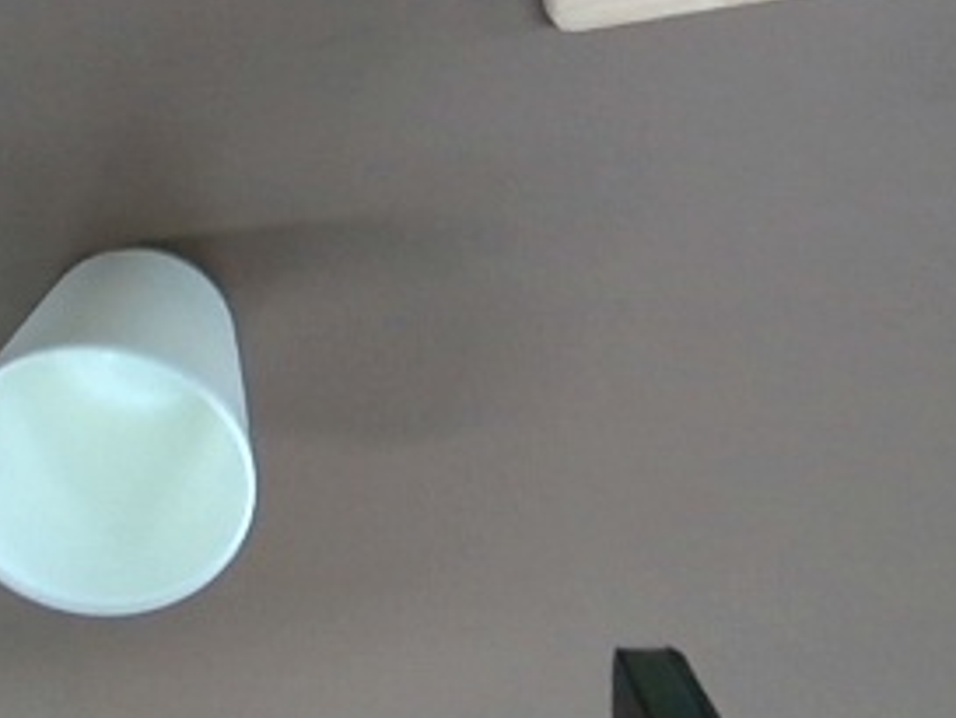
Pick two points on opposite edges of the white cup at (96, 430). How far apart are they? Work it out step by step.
Actual size ≈ 9.5 cm
Edges: (96, 257), (96, 614)
Size in pixels = 614 - 257 = 357 px
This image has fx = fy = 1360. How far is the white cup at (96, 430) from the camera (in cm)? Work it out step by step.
Depth = focal length · actual size / size in pixels = 1360 · 9.5 / 357 = 36.2 cm
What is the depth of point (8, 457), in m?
0.36
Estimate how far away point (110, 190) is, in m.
0.38
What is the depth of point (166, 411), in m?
0.39
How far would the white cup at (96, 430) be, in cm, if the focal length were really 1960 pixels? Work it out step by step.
Depth = focal length · actual size / size in pixels = 1960 · 9.5 / 357 = 52.2 cm
